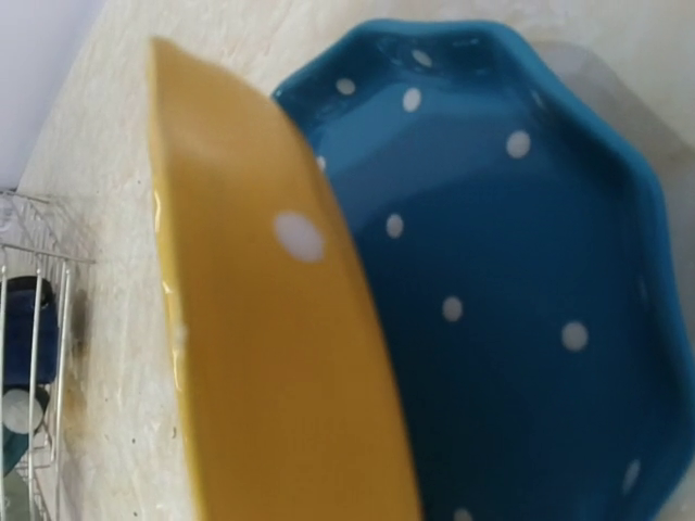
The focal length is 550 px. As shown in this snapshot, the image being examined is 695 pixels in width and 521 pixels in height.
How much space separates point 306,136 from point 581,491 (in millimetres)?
150

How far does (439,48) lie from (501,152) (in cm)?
3.3

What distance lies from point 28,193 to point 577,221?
817 millimetres

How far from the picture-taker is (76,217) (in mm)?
512

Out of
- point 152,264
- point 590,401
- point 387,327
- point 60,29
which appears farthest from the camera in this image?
point 60,29

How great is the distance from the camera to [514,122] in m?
0.139

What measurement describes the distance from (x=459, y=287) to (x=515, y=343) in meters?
0.023

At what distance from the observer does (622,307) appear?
0.116 m

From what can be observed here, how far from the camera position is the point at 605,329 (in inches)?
4.72

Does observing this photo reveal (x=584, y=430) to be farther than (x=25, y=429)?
No

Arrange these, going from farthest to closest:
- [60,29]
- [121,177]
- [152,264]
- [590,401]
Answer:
[60,29], [121,177], [152,264], [590,401]

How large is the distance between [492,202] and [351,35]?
2.73 inches

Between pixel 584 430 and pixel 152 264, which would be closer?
pixel 584 430

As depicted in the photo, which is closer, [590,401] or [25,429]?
[590,401]

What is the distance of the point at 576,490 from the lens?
124 mm

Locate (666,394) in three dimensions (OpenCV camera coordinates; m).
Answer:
(0.069, 0.028, 0.106)

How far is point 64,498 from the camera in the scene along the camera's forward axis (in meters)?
0.569

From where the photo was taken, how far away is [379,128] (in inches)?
7.04

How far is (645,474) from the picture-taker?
110mm

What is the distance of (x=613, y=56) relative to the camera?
0.423 feet

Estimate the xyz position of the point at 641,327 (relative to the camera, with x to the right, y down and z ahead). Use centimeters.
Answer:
(6.5, 1.4, 11.1)

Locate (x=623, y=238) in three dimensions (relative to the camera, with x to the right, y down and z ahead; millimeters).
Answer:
(62, -5, 114)

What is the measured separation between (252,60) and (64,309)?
12.00 inches
